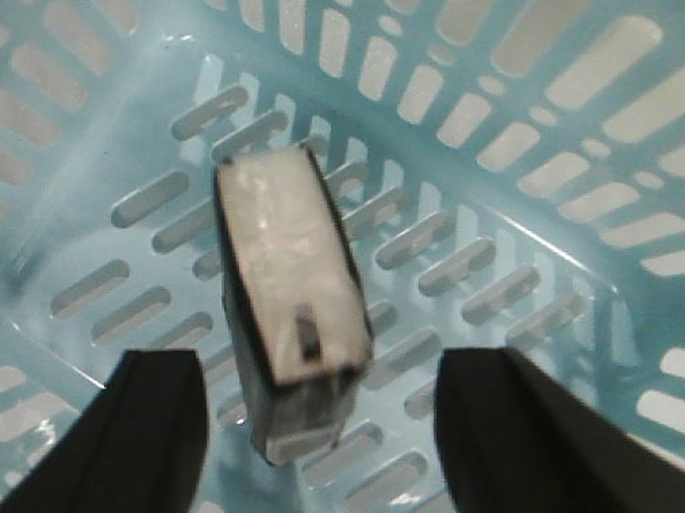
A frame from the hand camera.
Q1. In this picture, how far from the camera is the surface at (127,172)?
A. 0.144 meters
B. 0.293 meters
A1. B

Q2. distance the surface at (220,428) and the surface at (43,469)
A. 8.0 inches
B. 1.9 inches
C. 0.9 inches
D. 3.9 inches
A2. A

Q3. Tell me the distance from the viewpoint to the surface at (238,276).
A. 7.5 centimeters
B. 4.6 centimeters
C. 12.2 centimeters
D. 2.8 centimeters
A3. C

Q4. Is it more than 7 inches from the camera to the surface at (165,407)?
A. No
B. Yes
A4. A

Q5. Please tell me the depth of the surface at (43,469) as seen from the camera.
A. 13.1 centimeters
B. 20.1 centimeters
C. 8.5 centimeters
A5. C

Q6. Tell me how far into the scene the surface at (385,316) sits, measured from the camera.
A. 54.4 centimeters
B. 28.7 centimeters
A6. B

